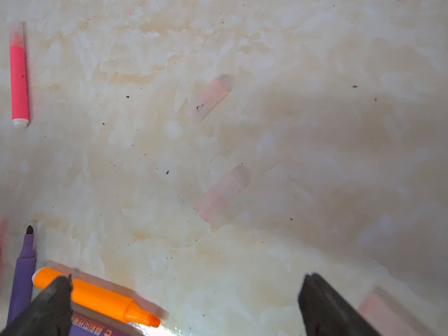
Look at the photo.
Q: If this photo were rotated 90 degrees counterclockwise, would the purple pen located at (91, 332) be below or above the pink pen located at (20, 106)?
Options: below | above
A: above
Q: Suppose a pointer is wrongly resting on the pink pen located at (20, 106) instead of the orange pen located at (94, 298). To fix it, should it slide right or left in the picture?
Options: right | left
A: right
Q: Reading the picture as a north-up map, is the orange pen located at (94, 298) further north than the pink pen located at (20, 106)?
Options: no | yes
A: no
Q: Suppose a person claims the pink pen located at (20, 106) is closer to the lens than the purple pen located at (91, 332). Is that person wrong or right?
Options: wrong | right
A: wrong
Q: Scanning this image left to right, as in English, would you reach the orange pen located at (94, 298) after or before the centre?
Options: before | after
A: before
